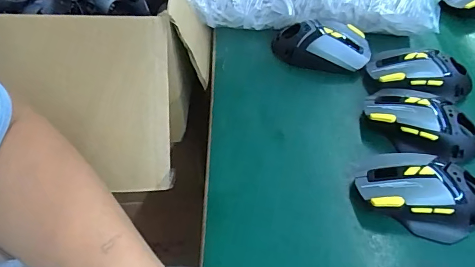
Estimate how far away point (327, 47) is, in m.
0.453
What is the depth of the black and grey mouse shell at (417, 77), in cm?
44.3
